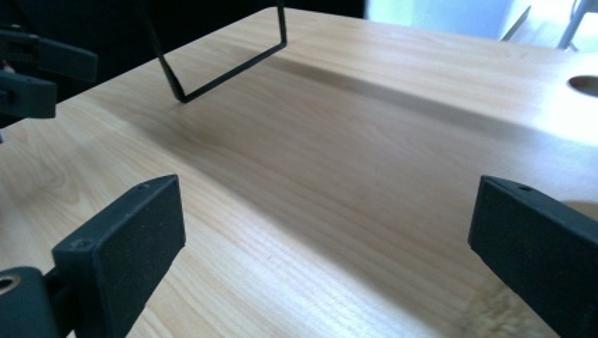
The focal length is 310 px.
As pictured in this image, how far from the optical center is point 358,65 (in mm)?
397

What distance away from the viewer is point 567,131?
26.2cm

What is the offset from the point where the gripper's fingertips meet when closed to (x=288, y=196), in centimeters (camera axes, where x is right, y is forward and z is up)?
(-1.7, 12.7, -1.5)

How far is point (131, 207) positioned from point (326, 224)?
0.160 metres

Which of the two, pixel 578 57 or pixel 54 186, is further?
pixel 578 57

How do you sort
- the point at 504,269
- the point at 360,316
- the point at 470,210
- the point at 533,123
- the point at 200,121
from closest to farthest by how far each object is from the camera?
the point at 504,269
the point at 360,316
the point at 470,210
the point at 533,123
the point at 200,121

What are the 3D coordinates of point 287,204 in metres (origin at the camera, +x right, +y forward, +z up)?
(-0.009, 0.233, -0.027)

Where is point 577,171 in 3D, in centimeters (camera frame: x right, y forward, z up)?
(20.8, 22.7, -0.1)

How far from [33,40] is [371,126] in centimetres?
30.0

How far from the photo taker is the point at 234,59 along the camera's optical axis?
0.450 metres

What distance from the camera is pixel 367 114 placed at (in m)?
0.310

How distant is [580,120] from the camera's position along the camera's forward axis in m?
0.271

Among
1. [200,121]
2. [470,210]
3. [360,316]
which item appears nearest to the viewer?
[360,316]

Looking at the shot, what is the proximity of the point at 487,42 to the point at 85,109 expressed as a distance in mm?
535

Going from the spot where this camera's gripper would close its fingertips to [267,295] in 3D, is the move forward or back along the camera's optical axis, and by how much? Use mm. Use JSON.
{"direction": "forward", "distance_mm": 72}

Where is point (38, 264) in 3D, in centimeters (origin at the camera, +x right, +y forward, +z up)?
(-19.0, 22.2, -6.9)

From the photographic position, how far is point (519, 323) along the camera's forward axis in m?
0.155

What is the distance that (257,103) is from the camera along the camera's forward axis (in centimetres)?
34.9

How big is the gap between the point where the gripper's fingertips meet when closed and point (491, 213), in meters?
0.053

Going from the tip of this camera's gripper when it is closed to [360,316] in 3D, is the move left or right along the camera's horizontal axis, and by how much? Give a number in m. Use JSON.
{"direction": "right", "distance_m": 0.025}

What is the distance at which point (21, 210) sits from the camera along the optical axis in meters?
0.265

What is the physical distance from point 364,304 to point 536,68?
35.2 cm

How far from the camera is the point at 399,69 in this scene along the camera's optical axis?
380mm

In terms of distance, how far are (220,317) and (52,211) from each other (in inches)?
7.45

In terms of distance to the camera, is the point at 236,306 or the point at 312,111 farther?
the point at 312,111

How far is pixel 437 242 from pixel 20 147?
425 mm
